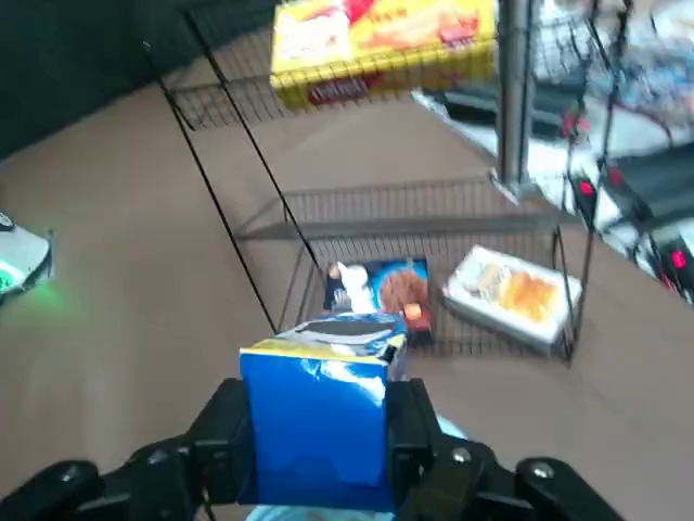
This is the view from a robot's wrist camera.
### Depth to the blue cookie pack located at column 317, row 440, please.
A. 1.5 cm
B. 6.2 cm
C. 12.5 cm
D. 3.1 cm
C. 12.5 cm

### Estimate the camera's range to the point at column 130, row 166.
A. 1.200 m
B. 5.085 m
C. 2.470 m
A. 1.200 m

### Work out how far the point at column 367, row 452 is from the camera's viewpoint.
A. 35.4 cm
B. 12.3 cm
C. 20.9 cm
B. 12.3 cm

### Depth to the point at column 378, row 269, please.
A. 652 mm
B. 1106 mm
A. 652 mm

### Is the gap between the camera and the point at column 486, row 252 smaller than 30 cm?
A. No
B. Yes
A. No

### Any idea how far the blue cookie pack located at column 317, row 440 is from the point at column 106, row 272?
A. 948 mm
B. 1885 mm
A. 948 mm

